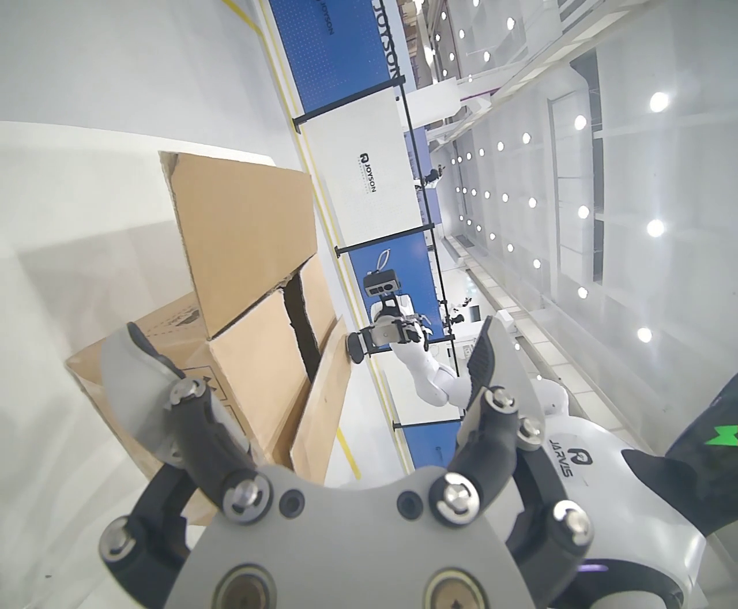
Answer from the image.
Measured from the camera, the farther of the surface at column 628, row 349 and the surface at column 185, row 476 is the surface at column 628, row 349.
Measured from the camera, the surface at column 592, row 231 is 496 centimetres away.
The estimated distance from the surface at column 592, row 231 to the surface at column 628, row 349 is 225 centimetres.
